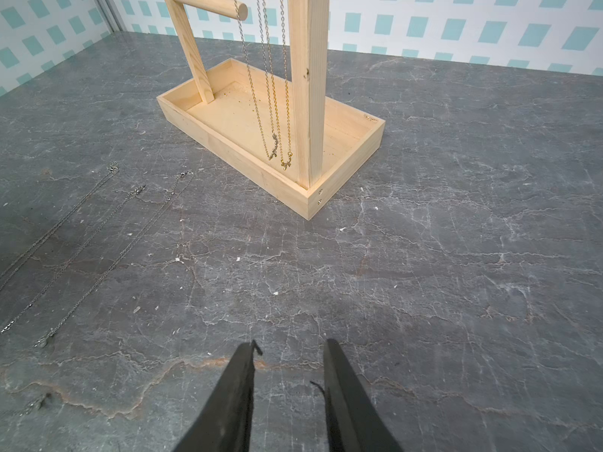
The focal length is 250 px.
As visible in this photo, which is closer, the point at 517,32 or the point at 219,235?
the point at 219,235

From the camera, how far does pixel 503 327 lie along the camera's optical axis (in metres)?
0.221

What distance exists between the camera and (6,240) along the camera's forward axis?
10.96 inches

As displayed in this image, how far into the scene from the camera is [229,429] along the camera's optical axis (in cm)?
6.7

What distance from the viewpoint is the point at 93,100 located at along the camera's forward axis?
45.1 centimetres

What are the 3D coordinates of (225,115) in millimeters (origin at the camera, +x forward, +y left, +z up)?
(402, 124, 168)

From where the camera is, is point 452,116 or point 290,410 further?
point 452,116

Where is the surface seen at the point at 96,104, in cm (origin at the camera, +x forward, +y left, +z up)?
(44.3, 38.1, 21.0)

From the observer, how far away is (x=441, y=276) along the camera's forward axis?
245 millimetres

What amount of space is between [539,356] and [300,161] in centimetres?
24.5

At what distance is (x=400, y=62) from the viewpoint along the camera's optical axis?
0.484 meters

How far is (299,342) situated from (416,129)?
0.317m

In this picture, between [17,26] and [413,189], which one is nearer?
[413,189]

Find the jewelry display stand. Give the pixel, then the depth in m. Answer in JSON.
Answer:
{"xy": [237, 156], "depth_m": 0.313}

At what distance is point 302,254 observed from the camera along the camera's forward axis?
0.859 feet

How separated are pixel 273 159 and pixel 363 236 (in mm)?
156

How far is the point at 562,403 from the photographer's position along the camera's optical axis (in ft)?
0.630

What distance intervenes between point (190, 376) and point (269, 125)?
31.6cm
